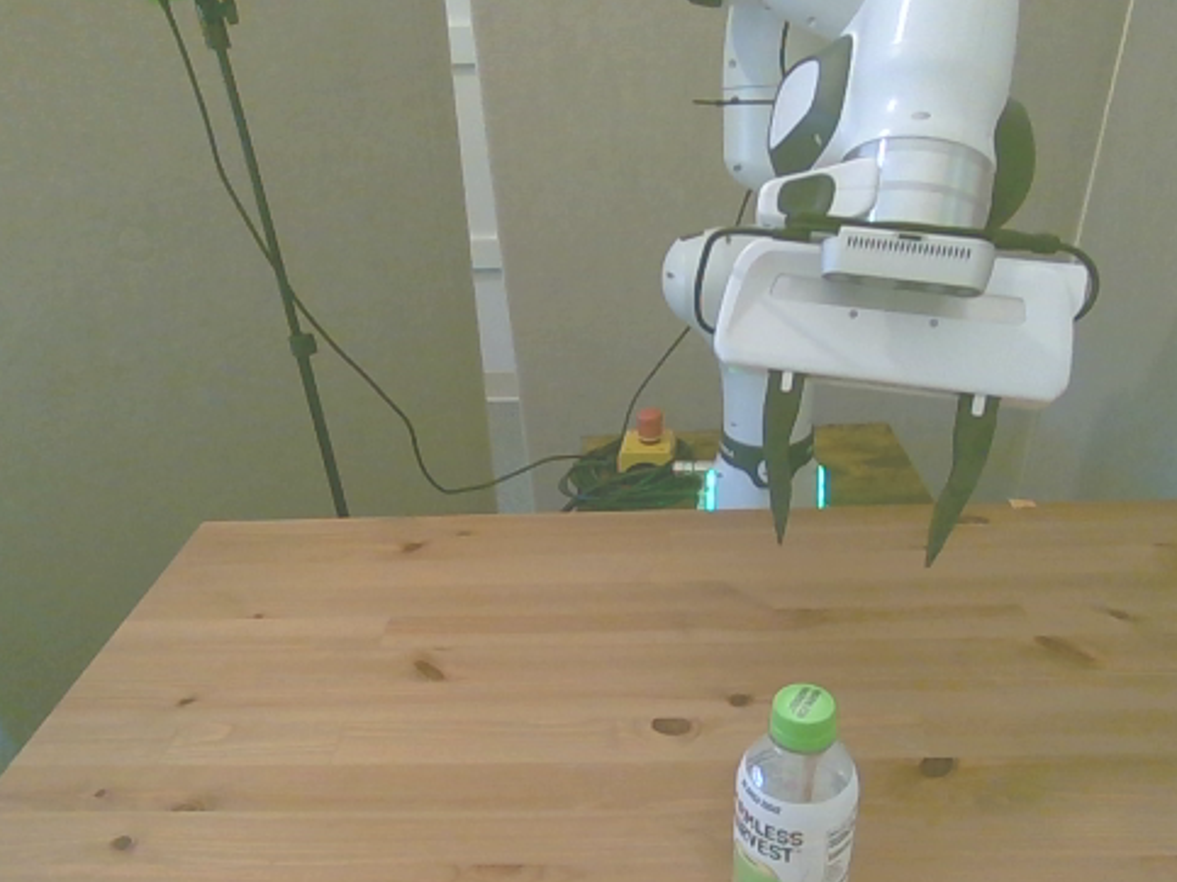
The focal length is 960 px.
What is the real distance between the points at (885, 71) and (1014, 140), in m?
0.142
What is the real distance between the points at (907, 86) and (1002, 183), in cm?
13.7
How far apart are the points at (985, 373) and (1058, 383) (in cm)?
4.0
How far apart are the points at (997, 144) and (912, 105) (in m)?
0.129
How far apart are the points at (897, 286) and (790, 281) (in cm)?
6.1
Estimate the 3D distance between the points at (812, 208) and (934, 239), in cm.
7.0
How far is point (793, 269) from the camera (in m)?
0.558
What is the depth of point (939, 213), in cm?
51.9
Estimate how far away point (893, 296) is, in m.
0.549
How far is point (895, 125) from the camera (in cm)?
52.4
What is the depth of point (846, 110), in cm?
56.6
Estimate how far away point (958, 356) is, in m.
0.540
